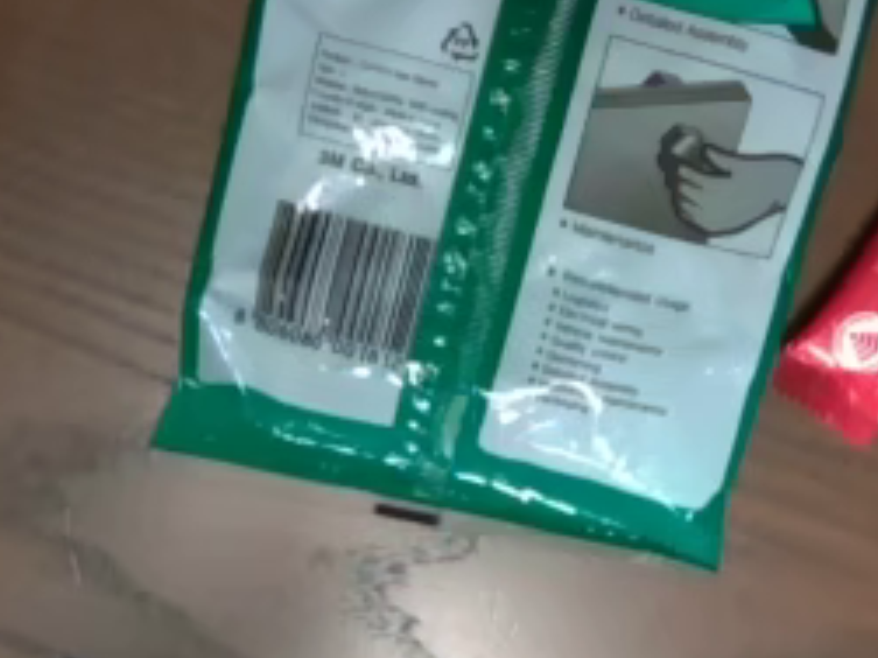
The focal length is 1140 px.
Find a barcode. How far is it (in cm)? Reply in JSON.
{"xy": [341, 267], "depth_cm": 25.5}
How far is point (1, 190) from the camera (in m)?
0.26
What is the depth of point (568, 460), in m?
0.27
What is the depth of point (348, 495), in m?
0.28
